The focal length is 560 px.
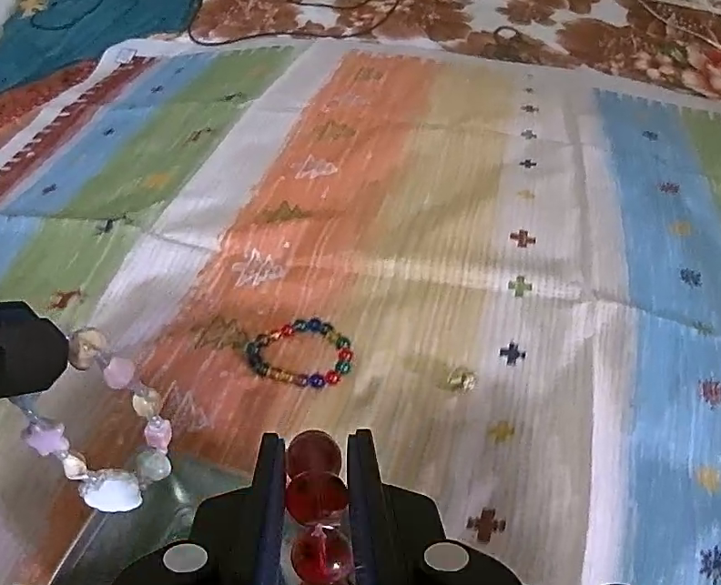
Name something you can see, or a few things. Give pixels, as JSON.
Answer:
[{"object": "jewelry box", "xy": [136, 534]}]

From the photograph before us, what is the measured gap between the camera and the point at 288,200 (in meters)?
0.471

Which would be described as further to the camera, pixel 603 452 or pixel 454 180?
pixel 454 180

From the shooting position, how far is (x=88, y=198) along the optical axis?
1.603ft

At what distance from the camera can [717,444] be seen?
28.5 cm

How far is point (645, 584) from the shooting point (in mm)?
230

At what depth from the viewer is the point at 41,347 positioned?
117 mm

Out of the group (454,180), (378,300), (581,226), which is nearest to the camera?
(378,300)

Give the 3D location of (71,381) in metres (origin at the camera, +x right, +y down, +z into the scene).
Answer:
(-0.188, 0.057, 0.329)

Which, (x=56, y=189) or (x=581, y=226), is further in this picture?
(x=56, y=189)

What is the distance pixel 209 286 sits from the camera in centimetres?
39.9

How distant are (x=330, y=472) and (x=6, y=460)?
0.271 meters

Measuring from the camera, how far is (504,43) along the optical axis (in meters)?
0.714

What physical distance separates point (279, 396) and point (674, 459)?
9.57 inches

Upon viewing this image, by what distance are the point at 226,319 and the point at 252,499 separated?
293 mm

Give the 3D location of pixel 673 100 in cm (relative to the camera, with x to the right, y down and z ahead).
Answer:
(40.6, -25.0, 61.3)

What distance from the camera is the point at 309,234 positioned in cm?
43.5

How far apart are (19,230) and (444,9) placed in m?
0.672
